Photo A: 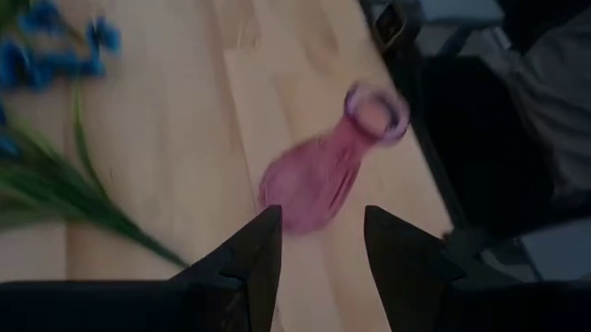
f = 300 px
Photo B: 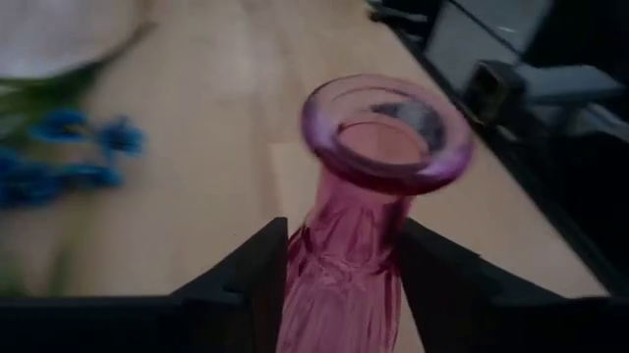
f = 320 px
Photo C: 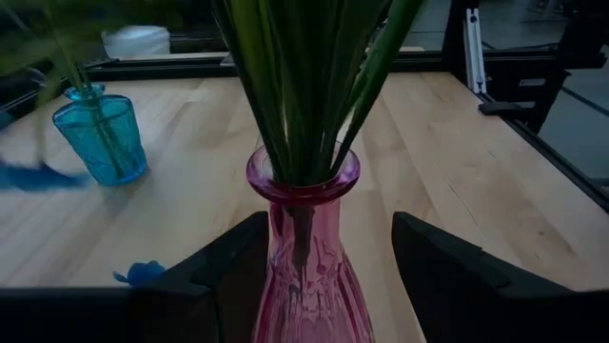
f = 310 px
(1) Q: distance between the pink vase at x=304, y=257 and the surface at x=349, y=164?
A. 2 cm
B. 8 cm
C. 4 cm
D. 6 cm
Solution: C
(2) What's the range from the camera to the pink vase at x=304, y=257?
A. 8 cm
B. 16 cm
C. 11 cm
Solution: C
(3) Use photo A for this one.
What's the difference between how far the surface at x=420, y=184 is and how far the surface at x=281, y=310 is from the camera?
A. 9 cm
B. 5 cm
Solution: A
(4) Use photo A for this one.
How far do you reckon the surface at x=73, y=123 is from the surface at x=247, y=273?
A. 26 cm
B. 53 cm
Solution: A
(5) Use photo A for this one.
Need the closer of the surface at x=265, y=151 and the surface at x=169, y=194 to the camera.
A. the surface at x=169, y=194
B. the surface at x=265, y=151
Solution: A
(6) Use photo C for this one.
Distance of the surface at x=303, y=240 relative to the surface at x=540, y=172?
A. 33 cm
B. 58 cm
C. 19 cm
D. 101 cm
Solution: A
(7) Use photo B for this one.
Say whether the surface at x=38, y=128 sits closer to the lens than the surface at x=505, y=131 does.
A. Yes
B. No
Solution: A
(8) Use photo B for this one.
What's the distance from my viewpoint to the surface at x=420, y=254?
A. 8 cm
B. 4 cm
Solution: A
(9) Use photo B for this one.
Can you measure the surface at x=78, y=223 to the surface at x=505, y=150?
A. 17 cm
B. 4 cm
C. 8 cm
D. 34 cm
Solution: D
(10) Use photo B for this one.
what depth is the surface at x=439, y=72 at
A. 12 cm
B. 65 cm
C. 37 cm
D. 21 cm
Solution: C
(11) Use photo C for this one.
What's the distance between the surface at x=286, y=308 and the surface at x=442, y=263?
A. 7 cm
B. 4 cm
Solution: A
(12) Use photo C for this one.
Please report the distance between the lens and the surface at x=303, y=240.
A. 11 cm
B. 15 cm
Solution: A
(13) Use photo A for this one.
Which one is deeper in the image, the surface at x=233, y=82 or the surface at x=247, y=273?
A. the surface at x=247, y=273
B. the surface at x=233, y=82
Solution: B
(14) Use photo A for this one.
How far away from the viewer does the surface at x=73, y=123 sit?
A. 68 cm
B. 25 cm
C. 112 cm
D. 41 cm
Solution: B
